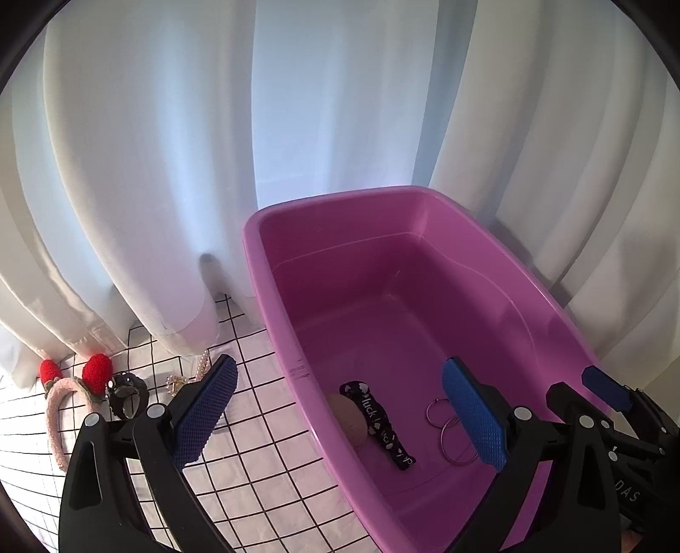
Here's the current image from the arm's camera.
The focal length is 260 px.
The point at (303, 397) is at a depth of 129 millimetres.
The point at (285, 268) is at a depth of 288 millimetres.
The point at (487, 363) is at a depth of 288 millimetres.
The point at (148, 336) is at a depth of 323 millimetres.
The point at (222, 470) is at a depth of 225 millimetres.
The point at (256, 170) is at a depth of 262 millimetres.
